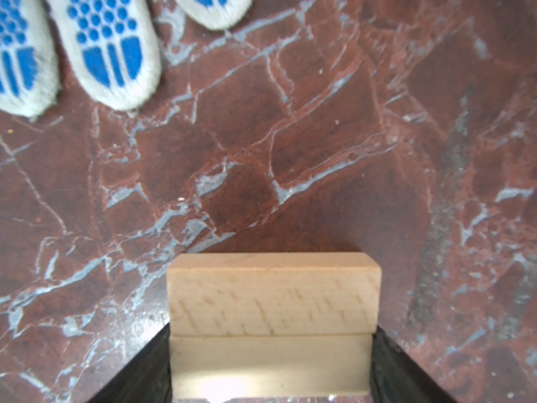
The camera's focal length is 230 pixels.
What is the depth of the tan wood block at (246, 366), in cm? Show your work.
Real size ≈ 7.1 cm
Edge pixels: (172, 368), (370, 365)
Size in the image = √((370 − 172)² + (368 − 365)²) = 198 px
Distance = focal length × real size / size in the image = 230 × 7.1 / 198 = 8.2 cm
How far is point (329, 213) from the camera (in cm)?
9.1
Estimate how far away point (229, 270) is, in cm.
7.6
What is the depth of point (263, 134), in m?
0.085
